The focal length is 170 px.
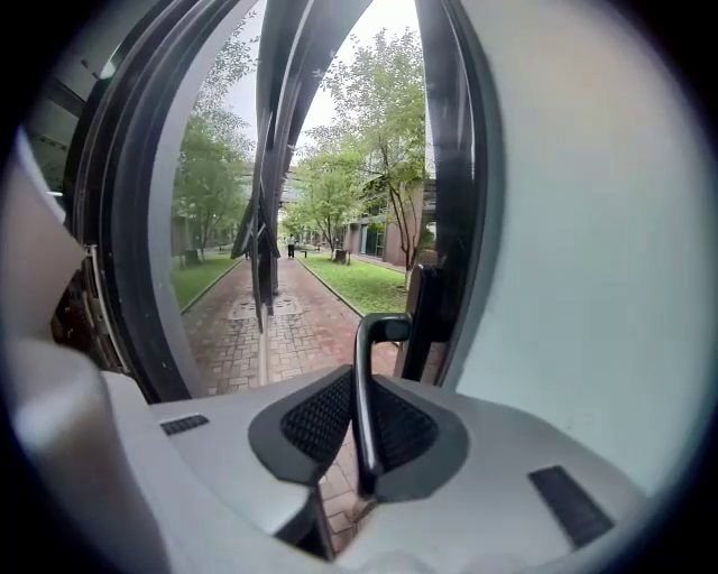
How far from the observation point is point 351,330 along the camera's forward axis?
237.8 cm

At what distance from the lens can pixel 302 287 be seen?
403.0 centimetres

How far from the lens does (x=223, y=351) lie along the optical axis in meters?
1.562

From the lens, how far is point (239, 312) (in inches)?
96.64

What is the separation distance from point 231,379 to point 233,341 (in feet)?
2.177

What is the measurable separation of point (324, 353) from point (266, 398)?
1.961 m

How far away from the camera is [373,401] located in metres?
0.087

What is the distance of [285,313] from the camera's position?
2.696m

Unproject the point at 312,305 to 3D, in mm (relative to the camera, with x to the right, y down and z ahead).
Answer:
(-897, 399, 3092)

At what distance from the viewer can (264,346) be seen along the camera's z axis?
69.12 inches

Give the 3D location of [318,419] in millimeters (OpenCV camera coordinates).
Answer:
(-20, 63, 65)

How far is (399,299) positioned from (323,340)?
2.033 m

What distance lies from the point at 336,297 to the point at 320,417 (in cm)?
356.4

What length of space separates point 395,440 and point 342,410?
0.108ft

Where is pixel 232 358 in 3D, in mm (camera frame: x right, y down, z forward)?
(-1399, 813, 1507)

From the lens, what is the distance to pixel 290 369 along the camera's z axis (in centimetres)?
152.4

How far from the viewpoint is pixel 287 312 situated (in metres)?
2.726
